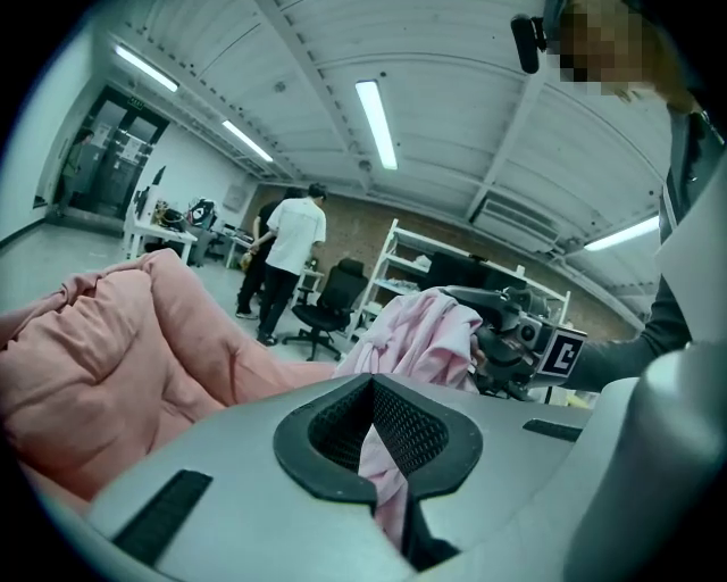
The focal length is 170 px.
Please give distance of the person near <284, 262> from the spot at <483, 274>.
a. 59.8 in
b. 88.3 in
b
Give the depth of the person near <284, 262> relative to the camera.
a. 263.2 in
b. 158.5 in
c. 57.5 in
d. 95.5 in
c
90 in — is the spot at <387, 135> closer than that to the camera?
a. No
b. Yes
b
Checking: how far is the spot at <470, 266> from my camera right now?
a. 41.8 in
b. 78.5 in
b
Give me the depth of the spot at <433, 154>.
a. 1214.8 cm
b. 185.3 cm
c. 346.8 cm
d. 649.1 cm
b
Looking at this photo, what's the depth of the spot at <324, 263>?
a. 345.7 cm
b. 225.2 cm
a
